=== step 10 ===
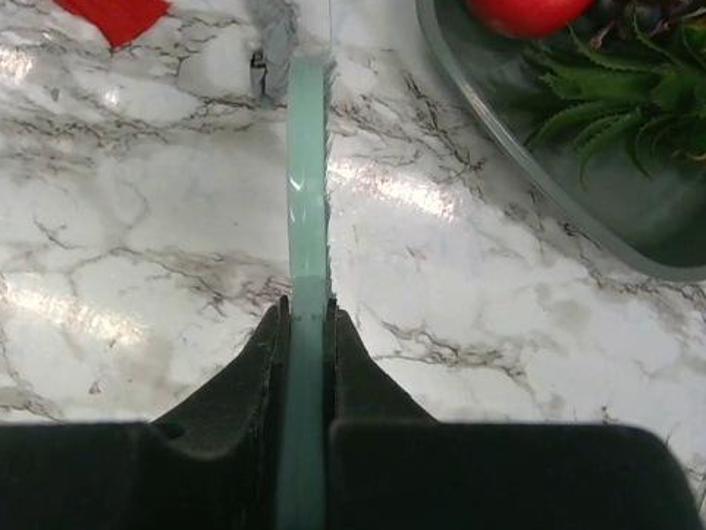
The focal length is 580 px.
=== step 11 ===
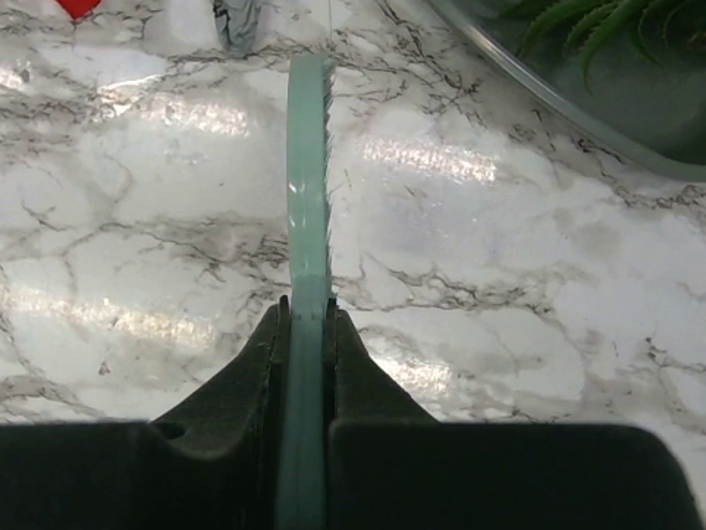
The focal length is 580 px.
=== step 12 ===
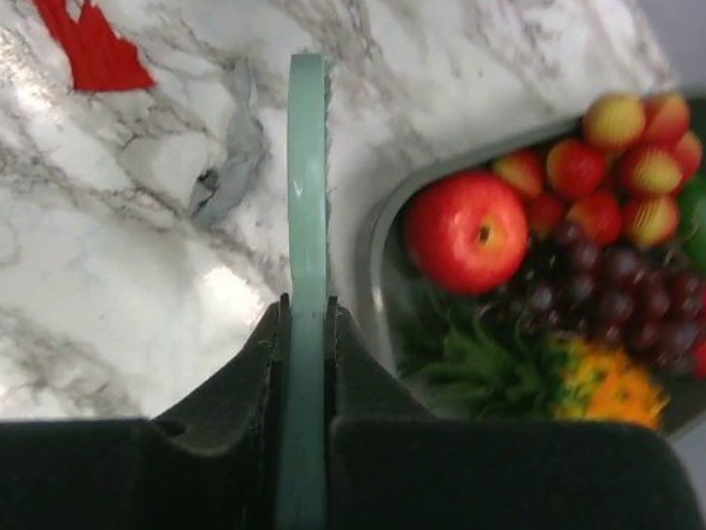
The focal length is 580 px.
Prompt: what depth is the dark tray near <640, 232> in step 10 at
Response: around 37.6 centimetres

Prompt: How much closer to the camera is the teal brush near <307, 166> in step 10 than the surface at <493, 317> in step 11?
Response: 20.2 centimetres

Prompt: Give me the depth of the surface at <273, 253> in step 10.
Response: around 36.3 centimetres

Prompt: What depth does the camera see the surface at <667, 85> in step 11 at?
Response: around 32.9 centimetres

